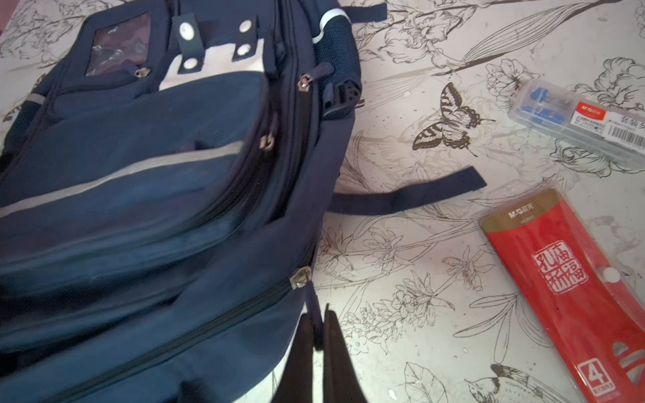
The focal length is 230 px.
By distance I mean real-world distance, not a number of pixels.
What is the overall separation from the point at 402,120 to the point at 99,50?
390 mm

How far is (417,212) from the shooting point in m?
0.240

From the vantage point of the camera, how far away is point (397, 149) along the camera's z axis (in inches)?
10.18

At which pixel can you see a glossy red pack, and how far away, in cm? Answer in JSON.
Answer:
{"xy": [566, 289], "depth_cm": 20.0}

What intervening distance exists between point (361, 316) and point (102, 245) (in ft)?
0.679

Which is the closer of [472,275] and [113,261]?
[113,261]

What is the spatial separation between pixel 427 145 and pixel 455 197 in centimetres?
6.0

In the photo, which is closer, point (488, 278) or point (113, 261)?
point (113, 261)

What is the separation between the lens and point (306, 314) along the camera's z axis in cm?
8.7

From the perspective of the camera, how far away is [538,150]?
0.783 ft

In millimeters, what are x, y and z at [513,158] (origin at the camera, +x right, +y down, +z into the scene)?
(209, -37, 240)

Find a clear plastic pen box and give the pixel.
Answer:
(575, 122)

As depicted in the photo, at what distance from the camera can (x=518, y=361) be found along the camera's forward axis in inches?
7.84

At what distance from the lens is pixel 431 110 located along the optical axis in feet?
0.868

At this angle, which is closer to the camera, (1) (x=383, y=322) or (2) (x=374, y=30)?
(1) (x=383, y=322)

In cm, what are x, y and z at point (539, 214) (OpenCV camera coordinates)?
(21.4, 1.7, 21.8)

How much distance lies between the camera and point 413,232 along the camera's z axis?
235 mm

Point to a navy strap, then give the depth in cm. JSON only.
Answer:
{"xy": [408, 195], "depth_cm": 24.2}

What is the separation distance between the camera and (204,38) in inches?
9.05

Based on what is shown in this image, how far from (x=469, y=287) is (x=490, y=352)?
0.171 feet
